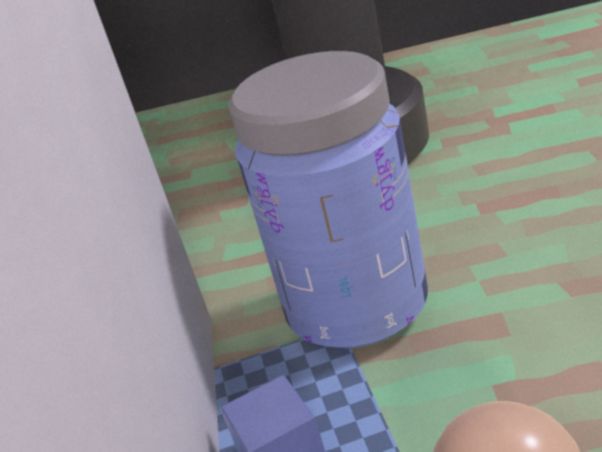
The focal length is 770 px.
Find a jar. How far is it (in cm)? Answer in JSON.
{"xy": [331, 196], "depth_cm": 26.1}
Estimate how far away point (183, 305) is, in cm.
28.3
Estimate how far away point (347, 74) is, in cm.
26.7
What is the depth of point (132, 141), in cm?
26.7
